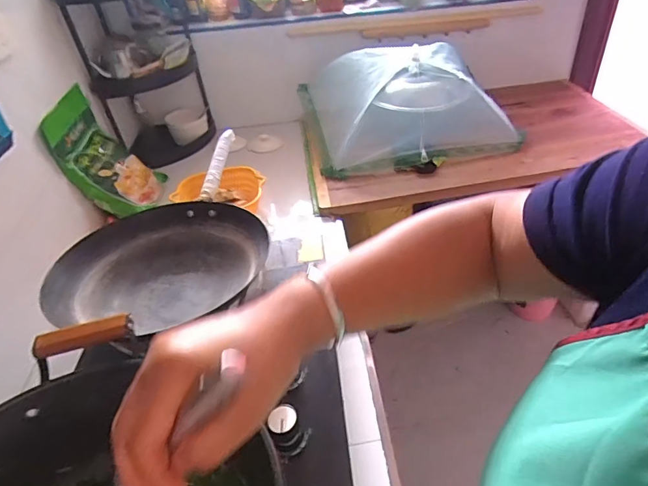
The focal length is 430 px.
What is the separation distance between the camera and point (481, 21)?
4.597ft

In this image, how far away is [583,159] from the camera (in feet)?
3.708

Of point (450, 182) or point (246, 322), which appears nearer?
point (246, 322)

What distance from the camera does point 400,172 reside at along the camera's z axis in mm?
1182

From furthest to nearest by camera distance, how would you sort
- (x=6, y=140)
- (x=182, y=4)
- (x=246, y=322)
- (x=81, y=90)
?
(x=182, y=4), (x=81, y=90), (x=6, y=140), (x=246, y=322)

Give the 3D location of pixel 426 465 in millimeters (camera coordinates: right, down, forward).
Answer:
(146, 310, 594)

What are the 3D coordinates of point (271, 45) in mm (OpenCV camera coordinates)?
(-158, -626, 1357)

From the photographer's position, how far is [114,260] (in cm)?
75.4

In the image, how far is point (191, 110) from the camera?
1.475m

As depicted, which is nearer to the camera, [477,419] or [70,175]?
[477,419]

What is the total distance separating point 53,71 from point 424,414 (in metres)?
1.236

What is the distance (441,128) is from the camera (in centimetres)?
121.6

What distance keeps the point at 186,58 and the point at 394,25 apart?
2.206 feet

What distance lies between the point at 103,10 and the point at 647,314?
4.726 feet

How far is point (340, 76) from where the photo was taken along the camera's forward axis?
1.308 meters

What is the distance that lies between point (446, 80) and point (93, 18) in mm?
978

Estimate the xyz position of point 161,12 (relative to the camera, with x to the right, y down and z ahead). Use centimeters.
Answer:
(-48.6, -70.5, 134.5)

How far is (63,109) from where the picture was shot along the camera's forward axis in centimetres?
108.0

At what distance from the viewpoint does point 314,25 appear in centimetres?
138.3

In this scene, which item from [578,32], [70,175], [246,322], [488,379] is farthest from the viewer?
[578,32]

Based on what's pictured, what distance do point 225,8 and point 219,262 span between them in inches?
38.75

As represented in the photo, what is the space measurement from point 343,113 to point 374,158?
0.321 m

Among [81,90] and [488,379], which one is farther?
[81,90]
